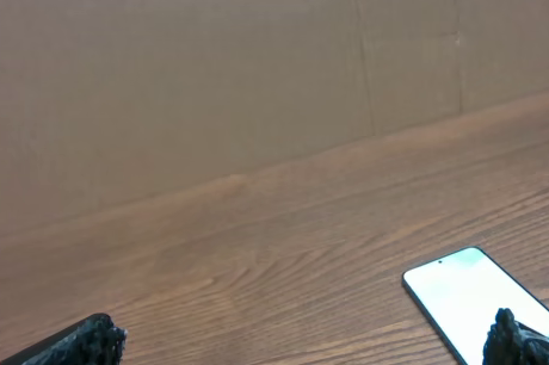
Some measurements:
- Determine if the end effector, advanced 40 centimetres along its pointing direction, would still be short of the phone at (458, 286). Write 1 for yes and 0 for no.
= 0
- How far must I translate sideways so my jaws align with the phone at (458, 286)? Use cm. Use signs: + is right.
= 12.1
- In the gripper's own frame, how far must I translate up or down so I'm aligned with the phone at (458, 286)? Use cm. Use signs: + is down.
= 12.7
